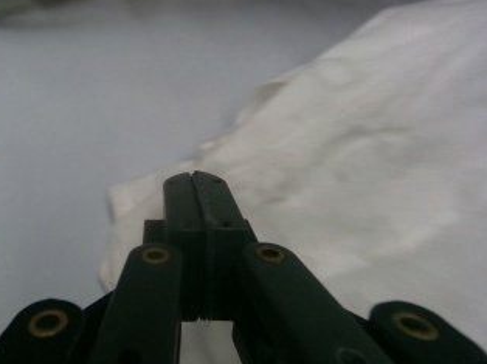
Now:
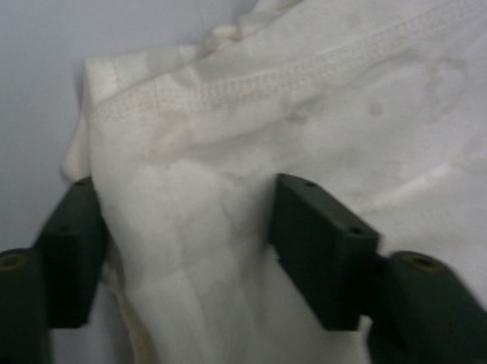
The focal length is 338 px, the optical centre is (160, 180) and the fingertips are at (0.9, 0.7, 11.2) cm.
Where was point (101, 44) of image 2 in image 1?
[124, 174]
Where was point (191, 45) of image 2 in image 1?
[190, 160]
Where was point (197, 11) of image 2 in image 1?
[195, 134]
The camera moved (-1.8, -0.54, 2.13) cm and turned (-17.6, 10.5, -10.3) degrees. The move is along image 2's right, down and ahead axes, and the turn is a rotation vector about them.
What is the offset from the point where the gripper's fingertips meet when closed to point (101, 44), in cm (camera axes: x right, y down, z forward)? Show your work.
Match in image 1: (124, 174)
Lens distortion: small
With the camera's turn undone = (124, 174) rotated by (17.6, -10.5, 10.3) degrees = (67, 51)
Disparity in x = 67 - 101 = -34 px
Pixels from centre = 67 - 160 = -93 px
Depth = (focal length * move right - pixels from centre * move ahead) / disparity = (338 * (-1.8) - (-93) * 2.13) / (-34) = (-608.4 - (-198.09)) / (-34) = -410.31 / (-34) = 12.1 cm
Right of the camera = (x - centre x) * depth / focal length = (101 - 160) * 12.1 / 338 = -2.1 cm
Down from the camera = (y - centre y) * depth / focal length = (44 - 180) * 12.1 / 338 = -4.9 cm
From the fingertips = (right, down, depth) - fingertips = (-2.1, -4.9, 12.1) - (0.9, 0.7, 11.2) = (-3.0, -5.6, 0.9) cm
Between the fingers? no
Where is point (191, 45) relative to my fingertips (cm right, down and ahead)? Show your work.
Match in image 1: (190, 160)
Lens distortion: small
With the camera's turn undone = (190, 160) rotated by (17.6, -10.5, 10.3) degrees = (141, 51)
Disparity in x = 141 - 191 = -50 px
Pixels from centre = 141 - 160 = -19 px
Depth = (focal length * move right - pixels from centre * move ahead) / disparity = (338 * (-1.8) - (-19) * 2.13) / (-50) = (-608.4 - (-40.47)) / (-50) = -567.93 / (-50) = 11.4 cm
Right of the camera = (x - centre x) * depth / focal length = (191 - 160) * 11.4 / 338 = 1.0 cm
Down from the camera = (y - centre y) * depth / focal length = (45 - 180) * 11.4 / 338 = -4.6 cm
From the fingertips = (right, down, depth) - fingertips = (1.0, -4.6, 11.4) - (0.9, 0.7, 11.2) = (0.1, -5.3, 0.2) cm
Between the fingers? no
